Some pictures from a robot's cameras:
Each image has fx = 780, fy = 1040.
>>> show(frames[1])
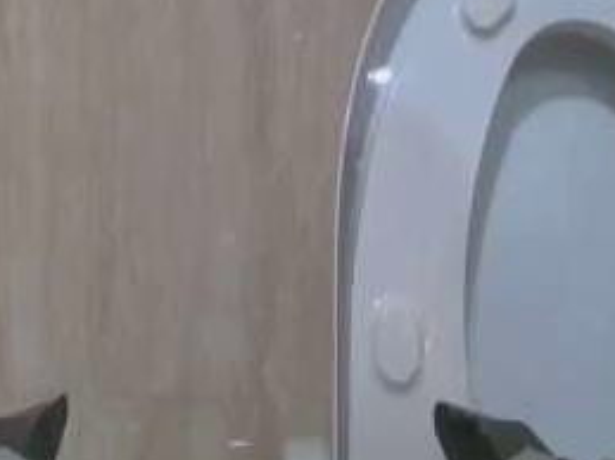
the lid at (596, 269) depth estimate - 628 millimeters
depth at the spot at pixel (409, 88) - 600 millimeters
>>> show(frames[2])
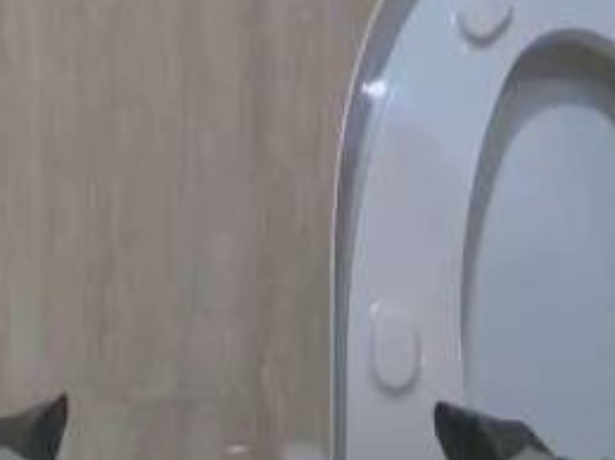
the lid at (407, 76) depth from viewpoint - 606 millimeters
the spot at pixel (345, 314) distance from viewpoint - 554 millimeters
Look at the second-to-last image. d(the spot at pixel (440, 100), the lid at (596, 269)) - 161 millimeters
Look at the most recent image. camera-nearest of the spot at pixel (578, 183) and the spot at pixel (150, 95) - the spot at pixel (578, 183)
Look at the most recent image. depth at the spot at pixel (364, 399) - 544 millimeters
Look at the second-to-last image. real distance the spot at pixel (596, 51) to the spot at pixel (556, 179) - 81 millimeters
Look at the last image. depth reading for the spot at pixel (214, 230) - 856 millimeters
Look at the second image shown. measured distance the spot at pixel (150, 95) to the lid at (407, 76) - 351 millimeters
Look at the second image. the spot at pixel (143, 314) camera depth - 847 millimeters
